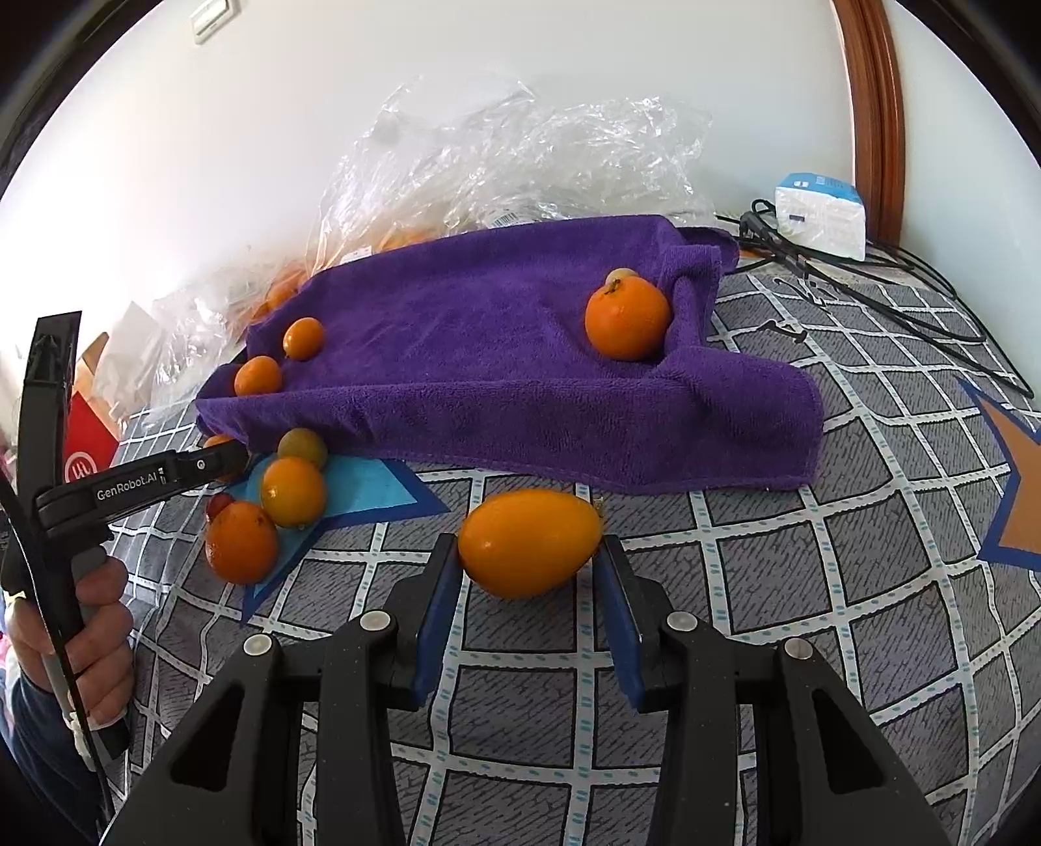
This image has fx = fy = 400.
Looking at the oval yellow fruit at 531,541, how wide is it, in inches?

1.6 in

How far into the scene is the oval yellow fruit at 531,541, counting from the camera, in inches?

4.0 in

